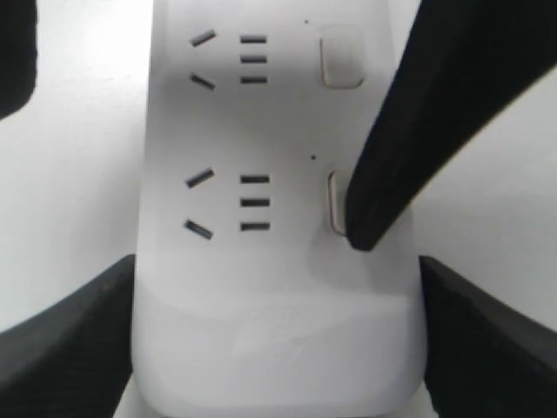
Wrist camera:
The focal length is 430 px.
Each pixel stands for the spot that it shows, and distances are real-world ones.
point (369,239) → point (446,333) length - 28 mm
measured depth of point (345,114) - 112 mm
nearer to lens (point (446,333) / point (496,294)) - point (446,333)
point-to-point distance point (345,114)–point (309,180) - 21 mm
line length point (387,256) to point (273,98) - 49 mm
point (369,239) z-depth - 90 mm
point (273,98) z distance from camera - 112 mm
